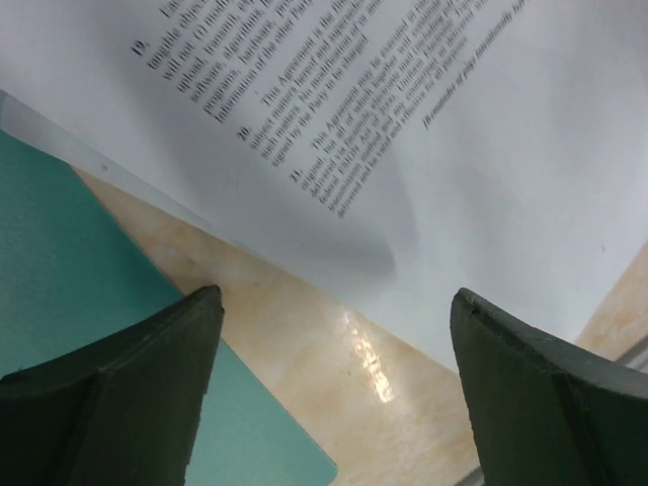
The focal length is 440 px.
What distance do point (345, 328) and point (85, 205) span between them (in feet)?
0.357

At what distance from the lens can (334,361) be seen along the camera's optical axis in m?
0.190

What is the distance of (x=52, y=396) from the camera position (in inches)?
2.48

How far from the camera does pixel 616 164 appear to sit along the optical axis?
22.0 centimetres

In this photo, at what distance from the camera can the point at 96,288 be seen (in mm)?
134

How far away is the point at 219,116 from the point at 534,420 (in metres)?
0.112

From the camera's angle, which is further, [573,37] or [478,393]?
[573,37]

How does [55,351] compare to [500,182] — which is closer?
[55,351]

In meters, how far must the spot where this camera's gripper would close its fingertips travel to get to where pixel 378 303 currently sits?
0.044

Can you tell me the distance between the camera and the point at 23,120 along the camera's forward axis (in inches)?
4.31

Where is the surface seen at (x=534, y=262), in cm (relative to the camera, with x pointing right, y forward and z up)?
(10.9, 22.3, -1.0)

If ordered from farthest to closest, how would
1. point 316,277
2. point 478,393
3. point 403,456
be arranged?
point 403,456, point 316,277, point 478,393

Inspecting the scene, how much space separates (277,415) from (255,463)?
26 mm

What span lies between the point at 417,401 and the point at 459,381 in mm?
27

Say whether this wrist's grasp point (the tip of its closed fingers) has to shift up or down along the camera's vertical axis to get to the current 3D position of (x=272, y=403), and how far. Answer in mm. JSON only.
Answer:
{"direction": "down", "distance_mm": 48}

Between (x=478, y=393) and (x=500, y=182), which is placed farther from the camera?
(x=500, y=182)

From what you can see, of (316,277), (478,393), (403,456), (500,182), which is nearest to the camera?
(478,393)

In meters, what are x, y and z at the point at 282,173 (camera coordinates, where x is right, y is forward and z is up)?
(-0.014, 0.146, 0.023)

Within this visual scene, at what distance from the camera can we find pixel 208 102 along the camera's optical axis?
0.127 metres

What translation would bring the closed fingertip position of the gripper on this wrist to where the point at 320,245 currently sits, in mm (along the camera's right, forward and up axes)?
(-4, 14, 18)

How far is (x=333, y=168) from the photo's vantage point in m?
0.153

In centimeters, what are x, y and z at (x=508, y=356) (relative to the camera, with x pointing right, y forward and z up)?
(4.1, 9.7, -2.5)

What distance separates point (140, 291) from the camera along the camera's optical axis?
0.140m

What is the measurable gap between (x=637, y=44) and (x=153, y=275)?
225 mm

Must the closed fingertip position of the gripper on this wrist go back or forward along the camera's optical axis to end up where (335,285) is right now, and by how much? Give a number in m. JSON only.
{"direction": "forward", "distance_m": 0.024}

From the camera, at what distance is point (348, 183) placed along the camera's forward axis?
158 mm
